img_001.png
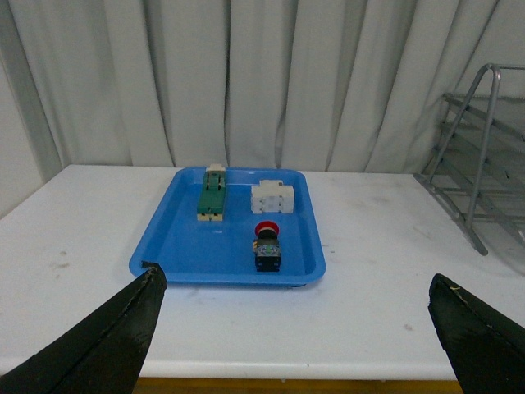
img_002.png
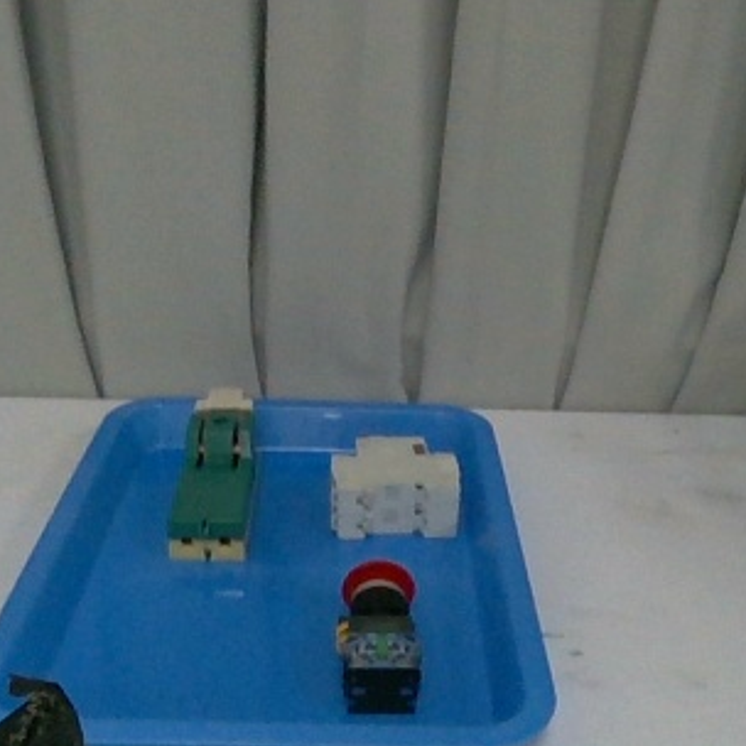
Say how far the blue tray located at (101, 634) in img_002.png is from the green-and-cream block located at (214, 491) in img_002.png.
My estimate is 10.9 cm.
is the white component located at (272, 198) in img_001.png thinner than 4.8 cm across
nope
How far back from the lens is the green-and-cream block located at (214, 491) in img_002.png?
Close to 56.5 cm.
